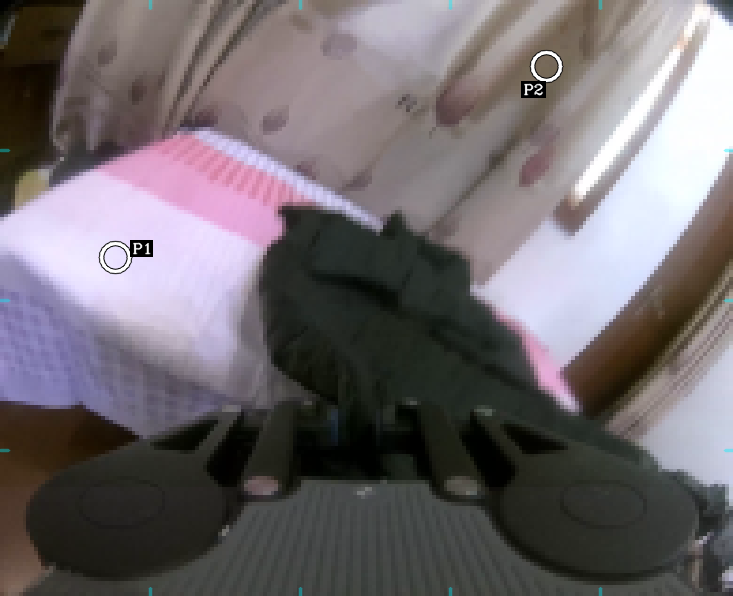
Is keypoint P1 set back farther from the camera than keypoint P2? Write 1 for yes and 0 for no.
0
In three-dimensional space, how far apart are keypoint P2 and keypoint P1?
about 37.4 inches
